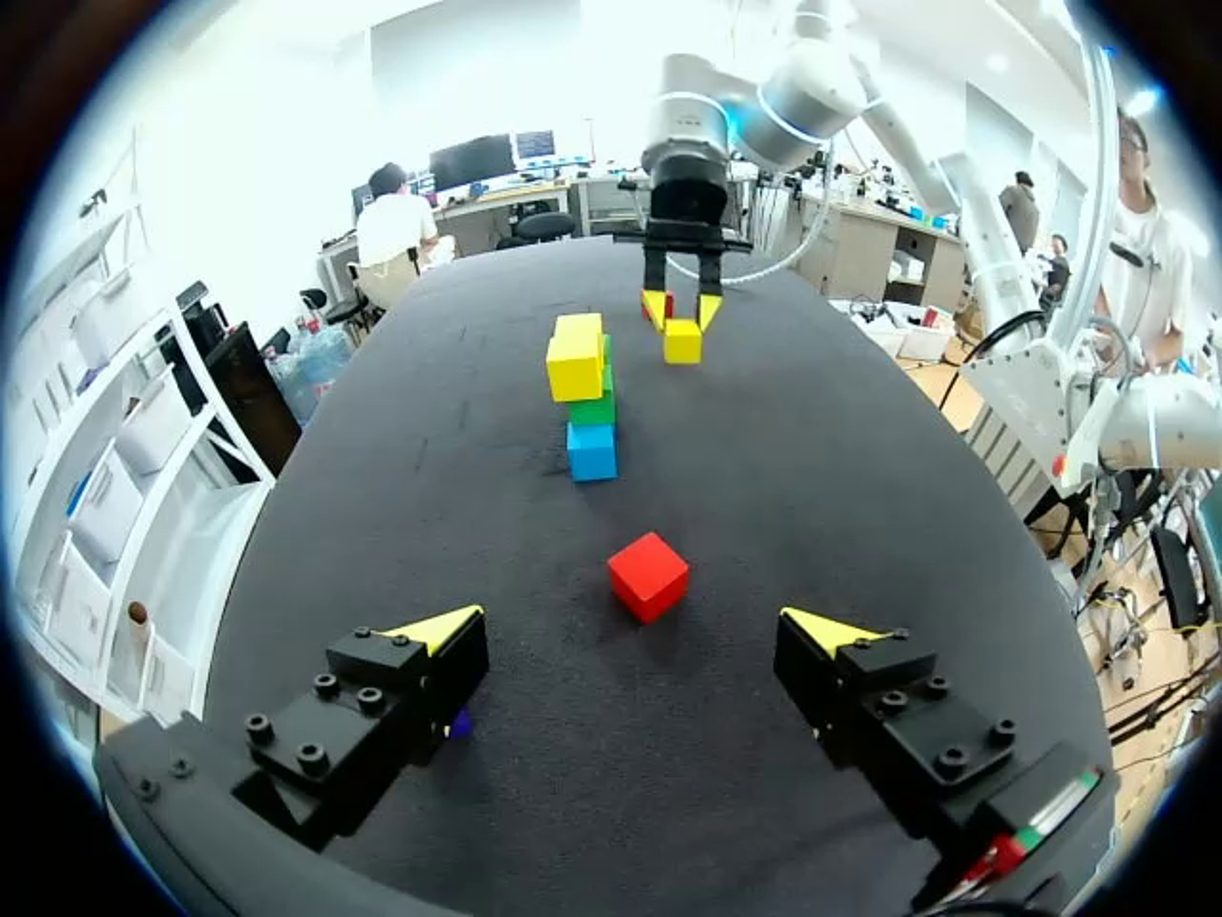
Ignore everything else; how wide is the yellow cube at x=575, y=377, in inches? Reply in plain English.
To grasp the yellow cube at x=575, y=377, the gripper must open about 1.2 inches.
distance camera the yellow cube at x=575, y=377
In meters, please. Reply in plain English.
The range from the camera to the yellow cube at x=575, y=377 is 0.232 meters.
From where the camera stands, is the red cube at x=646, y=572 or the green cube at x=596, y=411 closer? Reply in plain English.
Of the red cube at x=646, y=572 and the green cube at x=596, y=411, nearest the camera position is the red cube.
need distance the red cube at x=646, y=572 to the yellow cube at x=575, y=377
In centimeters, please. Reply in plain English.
Taking depth into account, the red cube at x=646, y=572 and the yellow cube at x=575, y=377 are 11.8 centimeters apart.
